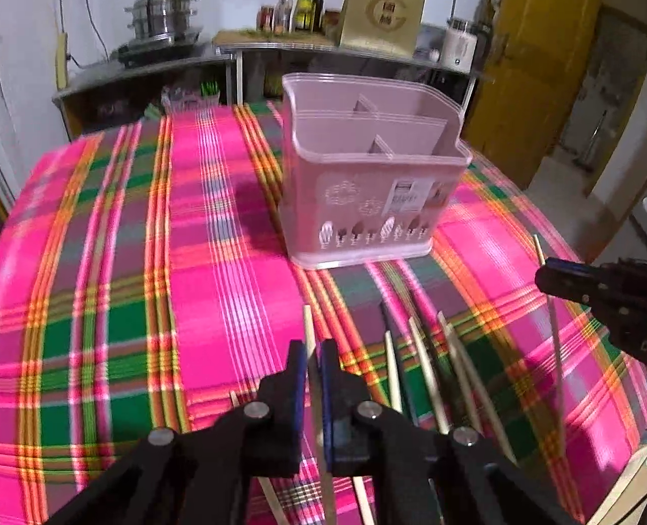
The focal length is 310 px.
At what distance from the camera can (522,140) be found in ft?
4.947

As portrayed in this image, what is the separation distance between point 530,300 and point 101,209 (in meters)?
0.493

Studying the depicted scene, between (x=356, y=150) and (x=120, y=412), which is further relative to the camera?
(x=356, y=150)

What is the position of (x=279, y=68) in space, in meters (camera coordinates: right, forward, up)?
(-0.195, 1.224, 0.900)

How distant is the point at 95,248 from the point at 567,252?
589 mm

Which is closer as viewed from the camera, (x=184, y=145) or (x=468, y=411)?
(x=468, y=411)

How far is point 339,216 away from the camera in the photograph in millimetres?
239

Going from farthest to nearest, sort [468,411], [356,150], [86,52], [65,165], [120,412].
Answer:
[86,52] > [65,165] > [356,150] > [468,411] > [120,412]

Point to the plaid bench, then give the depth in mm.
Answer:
(113,276), 237 mm

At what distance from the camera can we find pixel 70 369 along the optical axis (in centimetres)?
17.4

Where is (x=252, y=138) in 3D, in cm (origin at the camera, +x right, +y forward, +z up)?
(-10.1, 41.7, 18.0)

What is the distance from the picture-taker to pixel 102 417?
0.520ft

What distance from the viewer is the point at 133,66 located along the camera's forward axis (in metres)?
0.805

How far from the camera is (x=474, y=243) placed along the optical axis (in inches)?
12.70

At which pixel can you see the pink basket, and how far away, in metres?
(370, 185), 0.221 metres

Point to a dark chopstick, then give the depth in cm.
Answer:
(402, 377), 21.3 cm

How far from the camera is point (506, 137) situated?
1.454 meters

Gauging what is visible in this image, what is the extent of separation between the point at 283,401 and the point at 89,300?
238 millimetres

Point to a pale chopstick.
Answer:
(310, 326)

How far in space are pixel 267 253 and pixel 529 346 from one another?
0.266m

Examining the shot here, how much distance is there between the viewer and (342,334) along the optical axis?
0.233 meters
